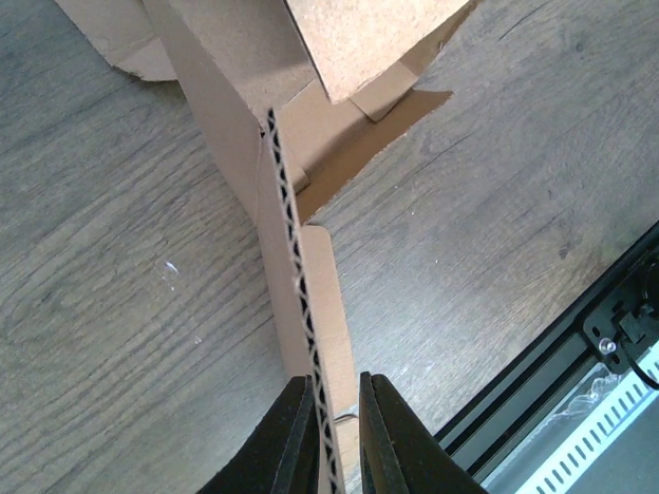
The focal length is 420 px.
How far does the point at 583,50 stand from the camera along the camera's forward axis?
1.354 feet

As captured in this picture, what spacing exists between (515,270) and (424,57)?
0.702ft

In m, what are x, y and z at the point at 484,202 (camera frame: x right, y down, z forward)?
(0.146, -0.042, 0.387)

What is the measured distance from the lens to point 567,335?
0.398 meters

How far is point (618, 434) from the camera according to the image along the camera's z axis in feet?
1.319

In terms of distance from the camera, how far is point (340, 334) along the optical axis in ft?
1.166

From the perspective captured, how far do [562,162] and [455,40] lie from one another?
0.159 metres

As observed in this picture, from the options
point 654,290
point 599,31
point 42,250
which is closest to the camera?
point 42,250

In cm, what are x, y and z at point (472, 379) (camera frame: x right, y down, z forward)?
(13.3, 12.3, 37.9)

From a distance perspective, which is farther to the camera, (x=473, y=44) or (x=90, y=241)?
(x=473, y=44)

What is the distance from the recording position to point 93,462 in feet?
1.048

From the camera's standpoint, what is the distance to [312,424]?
0.080m

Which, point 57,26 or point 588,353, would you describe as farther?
point 588,353

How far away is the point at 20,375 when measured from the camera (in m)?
0.313

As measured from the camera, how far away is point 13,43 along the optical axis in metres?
0.321

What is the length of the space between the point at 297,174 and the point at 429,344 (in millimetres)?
192

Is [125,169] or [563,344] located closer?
[125,169]

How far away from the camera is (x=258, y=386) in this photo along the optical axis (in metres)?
0.344

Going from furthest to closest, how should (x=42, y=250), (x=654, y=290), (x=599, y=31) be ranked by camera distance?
(x=599, y=31) > (x=654, y=290) > (x=42, y=250)

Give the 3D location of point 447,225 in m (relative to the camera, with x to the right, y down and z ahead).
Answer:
(0.109, -0.020, 0.380)

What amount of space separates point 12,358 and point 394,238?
31.7cm

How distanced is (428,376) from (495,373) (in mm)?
68

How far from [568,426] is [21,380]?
1.565ft
